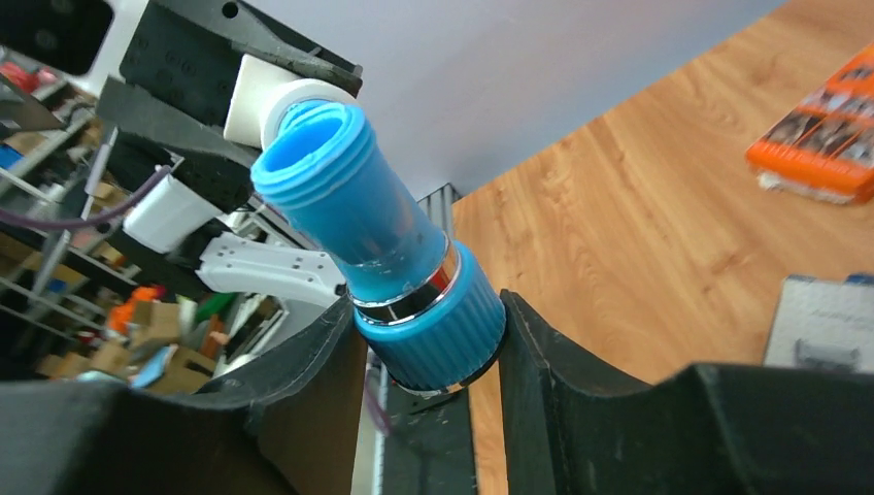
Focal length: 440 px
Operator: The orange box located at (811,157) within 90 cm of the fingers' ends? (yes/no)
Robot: yes
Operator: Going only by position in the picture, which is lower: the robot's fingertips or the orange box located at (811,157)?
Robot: the robot's fingertips
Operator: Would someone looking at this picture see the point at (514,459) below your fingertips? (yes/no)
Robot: yes
